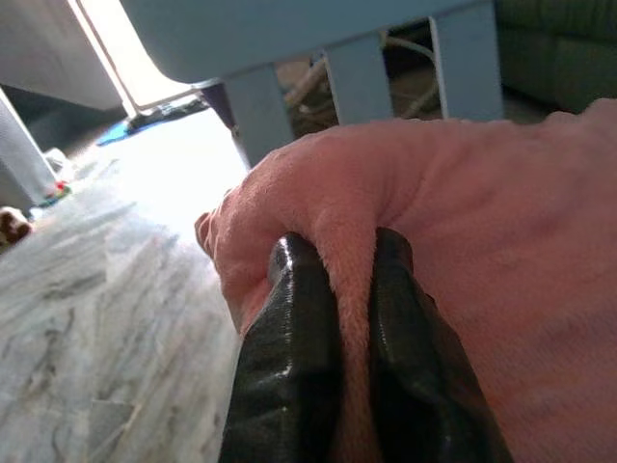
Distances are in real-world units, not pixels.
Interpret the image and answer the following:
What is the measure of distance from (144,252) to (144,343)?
33.3cm

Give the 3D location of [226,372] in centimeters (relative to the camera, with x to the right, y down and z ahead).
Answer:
(-15.5, 24.1, 68.0)

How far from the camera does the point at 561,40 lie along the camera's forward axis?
0.842 m

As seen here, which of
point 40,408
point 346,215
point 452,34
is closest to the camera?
point 346,215

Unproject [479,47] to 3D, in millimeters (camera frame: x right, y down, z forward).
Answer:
(134, -152, 317)

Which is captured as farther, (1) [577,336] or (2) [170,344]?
(2) [170,344]

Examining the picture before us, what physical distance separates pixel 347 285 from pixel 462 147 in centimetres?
8.7

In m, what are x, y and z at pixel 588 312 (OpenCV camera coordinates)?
(0.059, 0.017, 0.085)

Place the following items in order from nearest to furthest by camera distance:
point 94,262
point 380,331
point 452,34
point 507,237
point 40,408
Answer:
1. point 380,331
2. point 507,237
3. point 452,34
4. point 40,408
5. point 94,262

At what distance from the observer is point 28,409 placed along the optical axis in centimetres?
73.6

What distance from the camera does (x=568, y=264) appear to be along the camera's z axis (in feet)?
0.317

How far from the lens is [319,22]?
308mm

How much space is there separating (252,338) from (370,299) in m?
0.021

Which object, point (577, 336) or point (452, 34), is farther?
point (452, 34)

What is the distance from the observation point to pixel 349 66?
0.324 meters

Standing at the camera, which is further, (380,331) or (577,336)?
(577,336)

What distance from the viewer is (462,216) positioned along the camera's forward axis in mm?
112

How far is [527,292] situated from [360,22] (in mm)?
285

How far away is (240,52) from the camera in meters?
0.317

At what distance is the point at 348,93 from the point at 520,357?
289mm

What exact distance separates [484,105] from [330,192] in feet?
0.975

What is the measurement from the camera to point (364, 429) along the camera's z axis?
2.34 inches

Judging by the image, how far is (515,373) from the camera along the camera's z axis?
7.9 centimetres
